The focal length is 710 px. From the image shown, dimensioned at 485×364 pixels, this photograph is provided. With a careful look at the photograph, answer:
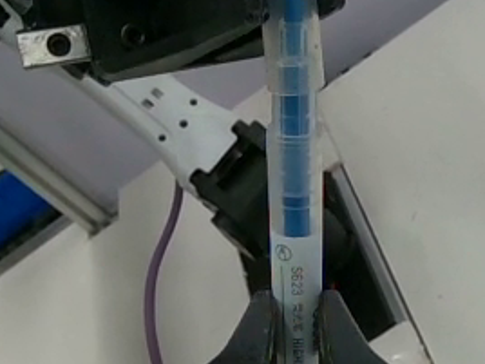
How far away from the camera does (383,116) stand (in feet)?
2.25

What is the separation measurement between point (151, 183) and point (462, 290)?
1.441 feet

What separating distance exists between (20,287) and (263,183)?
512 mm

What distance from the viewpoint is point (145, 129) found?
20.44 inches

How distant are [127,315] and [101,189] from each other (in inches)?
7.79

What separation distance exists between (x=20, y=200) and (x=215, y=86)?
426 mm

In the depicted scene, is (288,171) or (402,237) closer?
(288,171)

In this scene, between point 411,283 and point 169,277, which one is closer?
point 411,283

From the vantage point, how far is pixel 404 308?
52.9 centimetres

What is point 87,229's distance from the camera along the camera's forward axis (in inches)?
34.51

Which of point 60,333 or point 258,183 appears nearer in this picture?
point 258,183

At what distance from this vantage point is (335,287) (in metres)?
0.57

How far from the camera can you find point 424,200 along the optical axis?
585mm

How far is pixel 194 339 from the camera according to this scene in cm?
64.8

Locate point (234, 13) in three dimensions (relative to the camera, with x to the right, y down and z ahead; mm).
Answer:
(-1, -28, 121)

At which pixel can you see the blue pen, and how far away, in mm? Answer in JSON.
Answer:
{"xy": [290, 122], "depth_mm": 120}

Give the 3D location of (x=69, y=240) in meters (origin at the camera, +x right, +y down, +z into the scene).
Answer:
(-0.212, 0.072, 0.902)

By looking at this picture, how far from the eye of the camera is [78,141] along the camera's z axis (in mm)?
835
